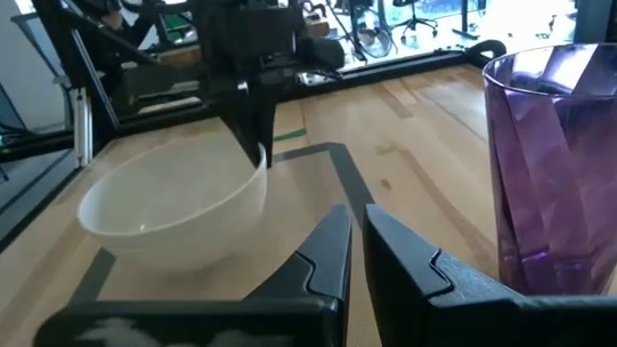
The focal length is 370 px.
<question>If you measured from the camera, would the purple cup near column 582, row 175 or the white bowl near column 170, row 204 be closer?</question>
<answer>the purple cup</answer>
<question>Estimate how far from the lens the point at column 441, row 34 is.</question>
<answer>approximately 408.7 centimeters</answer>
<question>Estimate the distance from the camera to the point at column 269, row 314.</question>
<answer>approximately 3.5 centimeters</answer>
<question>distance camera the point at column 362, row 159</question>
<answer>approximately 46.6 centimeters</answer>
<question>Seen from the camera, which is farther off, the point at column 367, row 304 or the point at column 537, row 203?</question>
<answer>the point at column 367, row 304</answer>
<question>Could you tell me how far apart the purple cup near column 582, row 175 and the point at column 362, row 159 really are?</question>
<answer>approximately 30.7 centimeters</answer>
<question>Next, the distance between the white bowl near column 170, row 204 and the point at column 537, row 203.</question>
<answer>approximately 30.9 centimeters</answer>
